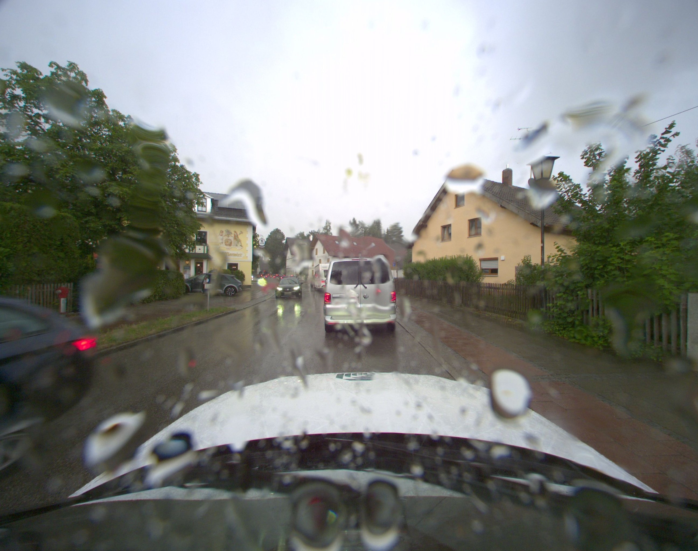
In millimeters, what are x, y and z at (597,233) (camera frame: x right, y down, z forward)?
(4889, -807, 5248)

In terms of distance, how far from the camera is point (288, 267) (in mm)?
79214

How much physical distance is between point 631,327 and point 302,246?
240 feet

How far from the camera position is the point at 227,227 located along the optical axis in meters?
25.8

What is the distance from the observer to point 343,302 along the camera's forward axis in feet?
20.8

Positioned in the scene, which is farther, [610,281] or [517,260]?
[517,260]

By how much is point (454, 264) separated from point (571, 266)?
564 centimetres

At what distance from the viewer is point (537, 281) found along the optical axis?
6209 mm

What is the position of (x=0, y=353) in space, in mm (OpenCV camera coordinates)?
(-2707, 604, 2001)

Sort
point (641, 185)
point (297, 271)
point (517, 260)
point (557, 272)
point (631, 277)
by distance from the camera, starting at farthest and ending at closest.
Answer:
point (297, 271) > point (517, 260) > point (557, 272) > point (631, 277) > point (641, 185)

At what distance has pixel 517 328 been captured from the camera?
681cm

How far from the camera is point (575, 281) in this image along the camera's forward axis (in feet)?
18.4

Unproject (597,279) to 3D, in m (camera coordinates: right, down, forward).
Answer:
(4.99, 0.11, 5.35)

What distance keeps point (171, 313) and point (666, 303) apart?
42.1ft

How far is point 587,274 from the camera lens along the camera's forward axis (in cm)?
550

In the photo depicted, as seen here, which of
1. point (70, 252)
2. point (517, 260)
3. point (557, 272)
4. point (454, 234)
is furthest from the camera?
point (454, 234)

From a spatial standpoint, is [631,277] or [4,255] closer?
[631,277]

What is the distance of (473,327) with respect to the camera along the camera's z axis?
7.08 metres

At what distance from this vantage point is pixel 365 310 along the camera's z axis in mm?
6336

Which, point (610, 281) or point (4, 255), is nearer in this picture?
point (610, 281)

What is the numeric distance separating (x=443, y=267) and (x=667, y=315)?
8.71 meters

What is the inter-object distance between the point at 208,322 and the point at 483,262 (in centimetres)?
1548

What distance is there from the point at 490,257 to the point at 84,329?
1750cm
